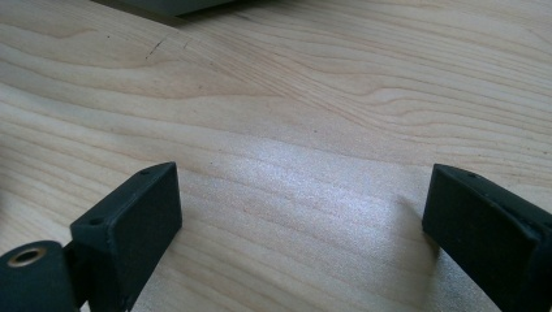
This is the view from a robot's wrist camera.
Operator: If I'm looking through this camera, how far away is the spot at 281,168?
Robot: 5.5 in
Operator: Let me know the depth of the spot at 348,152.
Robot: 5.5 in
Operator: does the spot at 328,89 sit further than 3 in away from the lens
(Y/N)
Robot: Y
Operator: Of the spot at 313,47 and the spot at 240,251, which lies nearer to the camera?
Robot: the spot at 240,251
